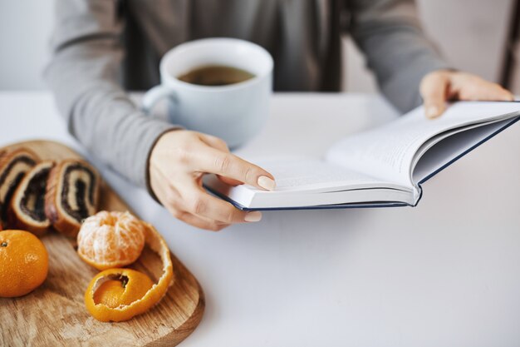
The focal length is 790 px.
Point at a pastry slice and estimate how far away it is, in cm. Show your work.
Pixel: (71, 195)
Endpoints: (63, 233), (79, 160)
Size in the image = sqrt((79 - 63)^2 + (233 - 160)^2) = 75 px
True size ≈ 7.1 cm
Depth = focal length * true size / size in the image = 790 * 7.1 / 75 = 74.8 cm
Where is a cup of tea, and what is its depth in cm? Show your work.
Pixel: (215, 88)
Endpoints: (147, 91), (270, 93)
Size in the image = sqrt((270 - 147)^2 + (93 - 91)^2) = 123 px
True size ≈ 12.8 cm
Depth = focal length * true size / size in the image = 790 * 12.8 / 123 = 82.2 cm
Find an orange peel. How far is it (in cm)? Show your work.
Pixel: (148, 296)
Endpoints: (96, 319), (169, 250)
Size in the image = sqrt((169 - 96)^2 + (319 - 250)^2) = 100 px
True size ≈ 8.1 cm
Depth = focal length * true size / size in the image = 790 * 8.1 / 100 = 64.0 cm
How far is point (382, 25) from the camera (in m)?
0.974
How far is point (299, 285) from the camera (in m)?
0.681
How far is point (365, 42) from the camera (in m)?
0.997
